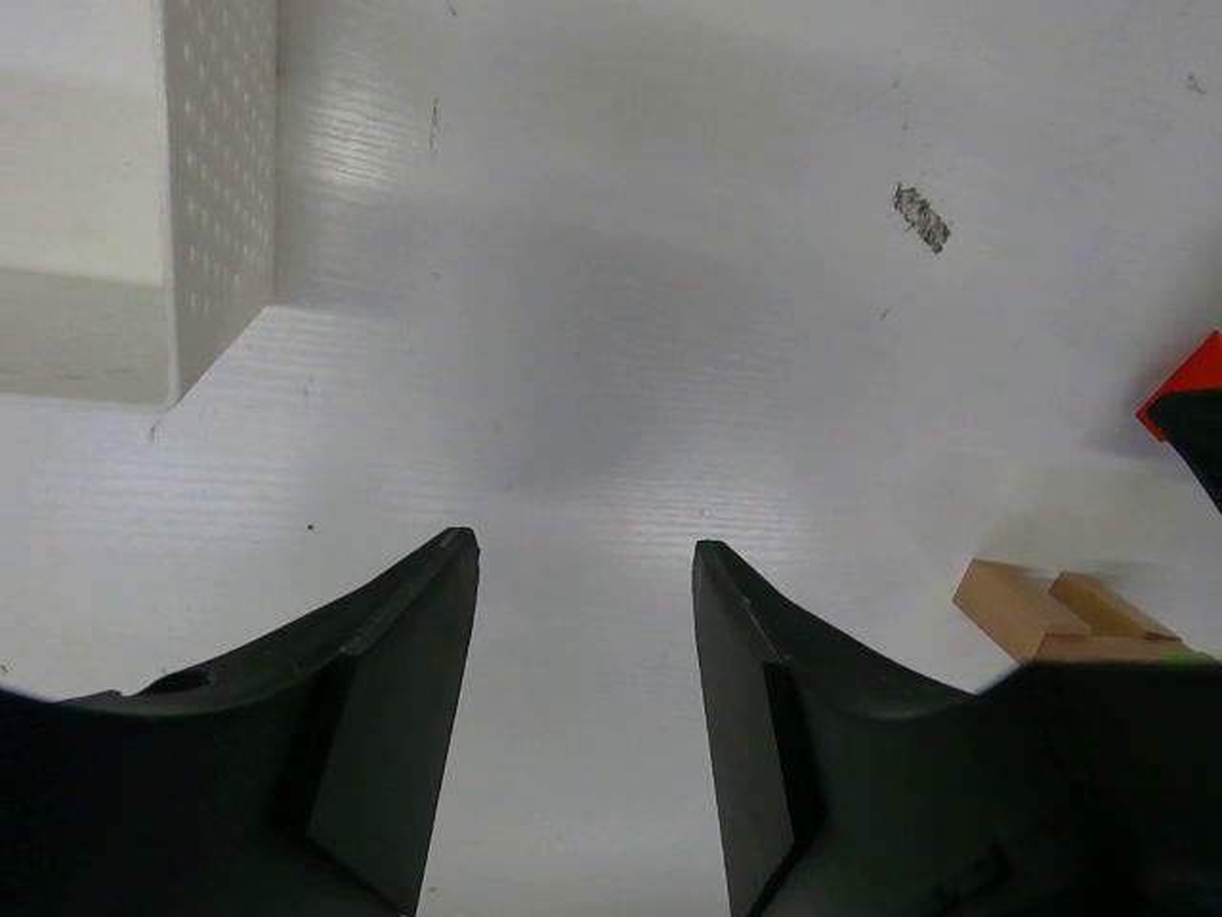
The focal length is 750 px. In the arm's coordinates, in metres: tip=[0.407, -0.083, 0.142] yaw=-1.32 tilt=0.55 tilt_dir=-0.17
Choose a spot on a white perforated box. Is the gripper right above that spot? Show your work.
White perforated box: pixel (138, 115)
Where the gripper would land: (509, 380)
Offset right in the picture ≈ -0.100 m
Offset up in the picture ≈ 0.084 m
Picture right, in the arm's axes = (cos(yaw), sin(yaw)) = (cos(-1.32), sin(-1.32)) = (0.248, -0.969)
Picture up, in the arm's axes = (-sin(yaw), cos(yaw)) = (0.969, 0.248)
Move = offset right × picture right + offset up × picture up = -0.100 × (0.248, -0.969) + 0.084 × (0.969, 0.248) = (0.057, 0.118) m
Goal = tip + move = (0.407, -0.083) + (0.057, 0.118) = (0.464, 0.035) m
Length of the move = √(0.057² + 0.118²) = 0.131 m
Lined up (within 0.02 m)? 0.131 ≥ 0.02, so no
